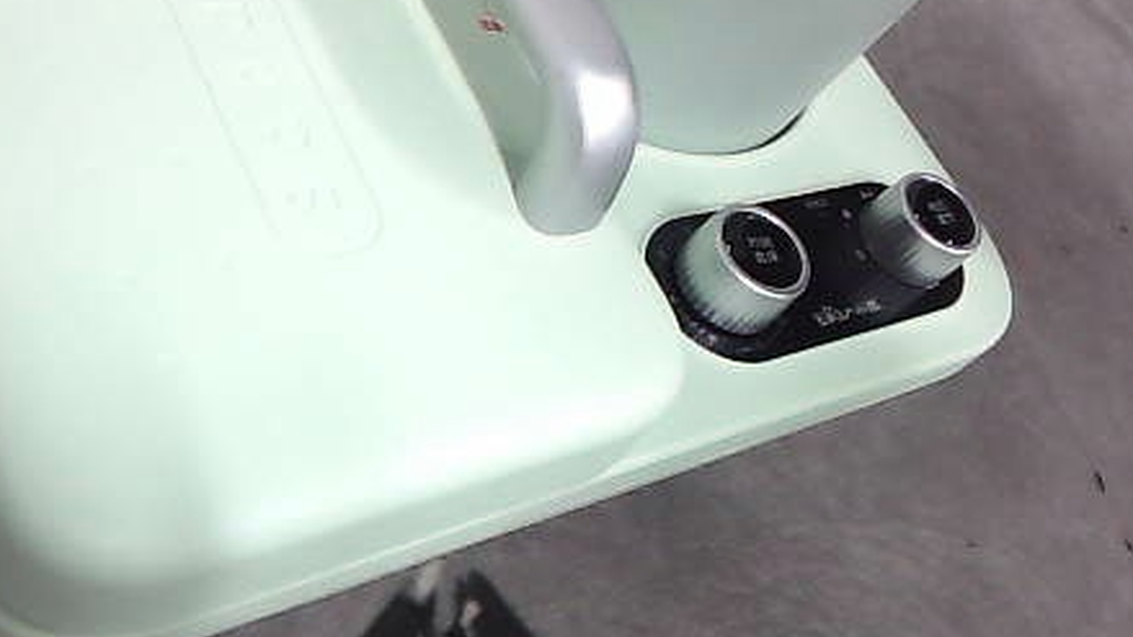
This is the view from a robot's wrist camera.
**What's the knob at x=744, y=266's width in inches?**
1.5 inches

